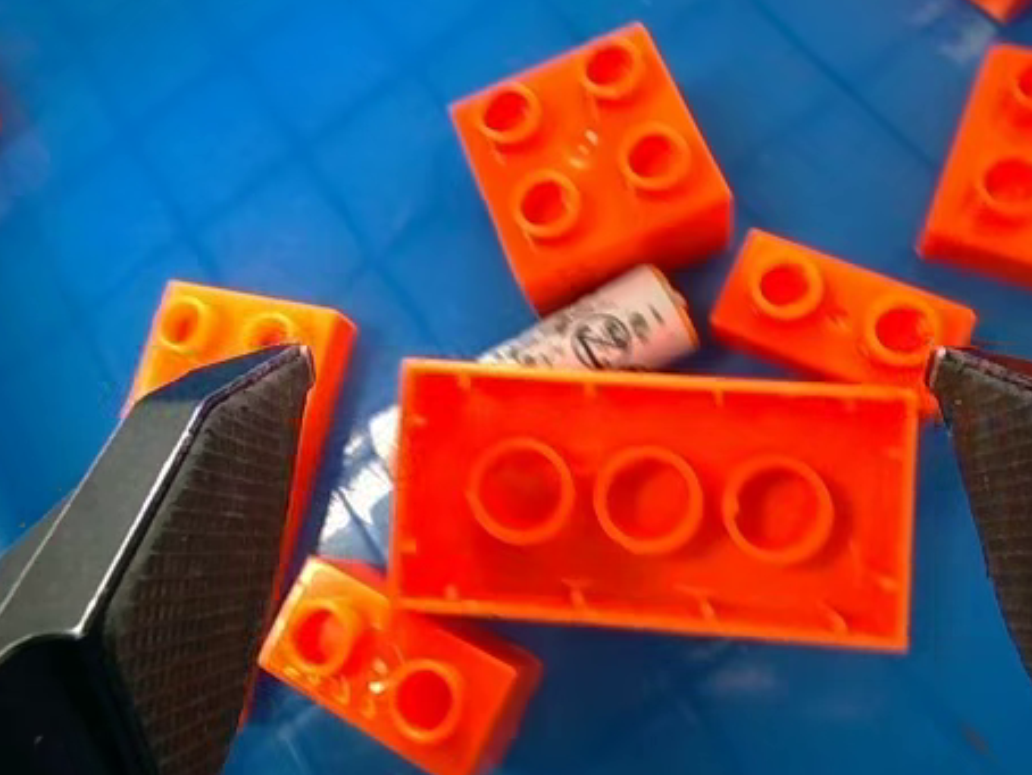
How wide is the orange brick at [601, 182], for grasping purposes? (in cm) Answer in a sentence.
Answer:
My estimate is 3.3 cm.
